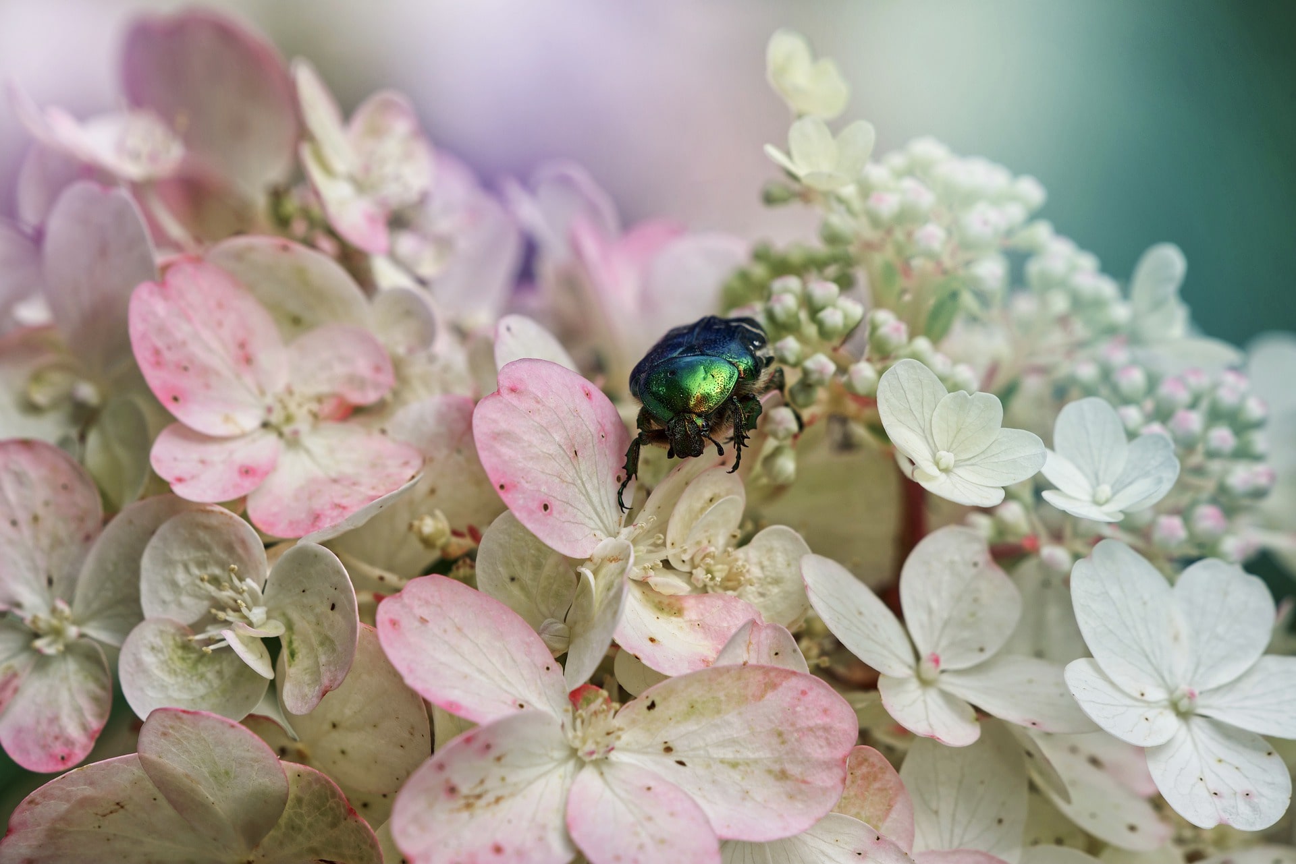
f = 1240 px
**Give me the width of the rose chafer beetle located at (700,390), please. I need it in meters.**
approx. 0.010m

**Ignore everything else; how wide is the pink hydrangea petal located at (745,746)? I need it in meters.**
approx. 0.012m

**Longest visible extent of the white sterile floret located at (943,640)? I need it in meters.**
approx. 0.027m

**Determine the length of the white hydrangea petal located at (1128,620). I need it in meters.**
approx. 0.013m

